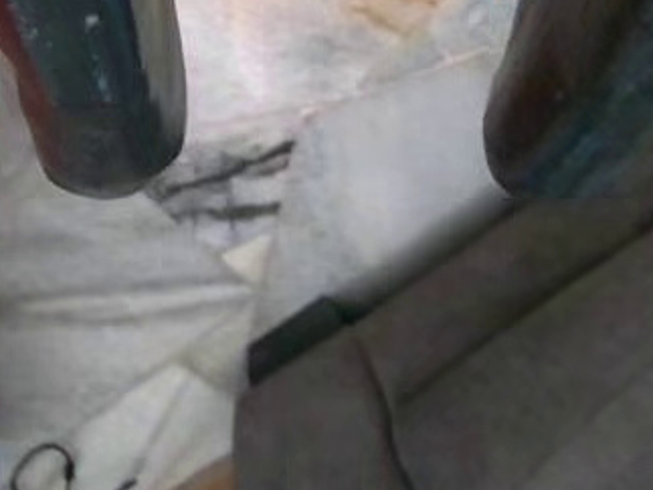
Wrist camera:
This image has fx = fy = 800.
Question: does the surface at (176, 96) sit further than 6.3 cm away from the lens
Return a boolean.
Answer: True

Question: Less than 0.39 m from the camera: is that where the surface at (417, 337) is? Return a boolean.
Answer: False

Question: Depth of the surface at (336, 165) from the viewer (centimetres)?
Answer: 88.3

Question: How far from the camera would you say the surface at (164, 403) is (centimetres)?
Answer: 103.5

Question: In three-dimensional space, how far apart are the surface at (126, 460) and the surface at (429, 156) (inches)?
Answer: 22.6

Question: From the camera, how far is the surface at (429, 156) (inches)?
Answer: 35.8

